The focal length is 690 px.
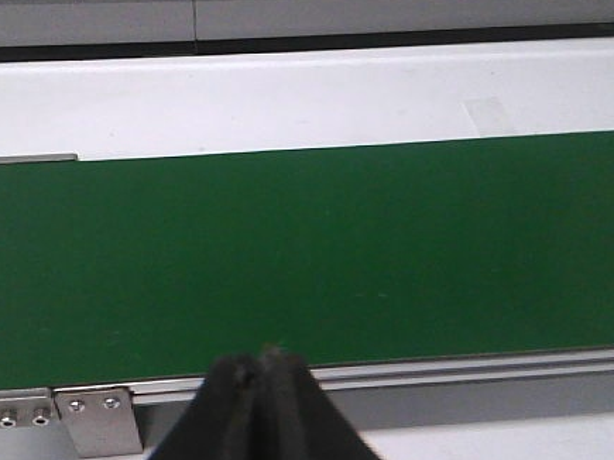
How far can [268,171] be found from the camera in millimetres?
420

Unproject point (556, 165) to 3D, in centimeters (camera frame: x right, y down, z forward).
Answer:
(15.2, -3.9, 44.0)

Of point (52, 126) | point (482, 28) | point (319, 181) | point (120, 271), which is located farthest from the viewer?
point (482, 28)

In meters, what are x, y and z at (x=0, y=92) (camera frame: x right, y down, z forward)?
(-0.249, -0.112, 0.553)

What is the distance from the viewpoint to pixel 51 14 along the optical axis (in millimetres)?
565

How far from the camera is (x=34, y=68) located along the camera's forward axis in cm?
57.7

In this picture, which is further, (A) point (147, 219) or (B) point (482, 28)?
(B) point (482, 28)

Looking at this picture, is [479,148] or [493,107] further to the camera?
[493,107]

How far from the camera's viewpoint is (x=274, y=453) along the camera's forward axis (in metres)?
0.089

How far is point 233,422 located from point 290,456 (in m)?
0.010

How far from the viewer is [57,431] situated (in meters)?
0.371

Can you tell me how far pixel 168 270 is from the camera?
1.196 feet

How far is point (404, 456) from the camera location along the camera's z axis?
0.377 metres

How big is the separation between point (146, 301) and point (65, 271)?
0.048 m

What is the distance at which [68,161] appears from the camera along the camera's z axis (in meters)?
0.411

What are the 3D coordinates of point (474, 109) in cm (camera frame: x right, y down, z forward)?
(13.4, -9.6, 57.2)

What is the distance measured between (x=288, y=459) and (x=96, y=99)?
1.714 ft

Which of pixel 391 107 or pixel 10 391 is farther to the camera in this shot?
pixel 391 107

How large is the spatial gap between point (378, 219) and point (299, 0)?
27.1 centimetres

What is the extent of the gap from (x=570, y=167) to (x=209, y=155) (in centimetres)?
22.0

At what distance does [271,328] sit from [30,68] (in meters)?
0.367

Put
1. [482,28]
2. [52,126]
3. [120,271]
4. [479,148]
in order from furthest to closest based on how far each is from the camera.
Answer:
[482,28]
[52,126]
[479,148]
[120,271]

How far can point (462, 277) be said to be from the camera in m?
0.375
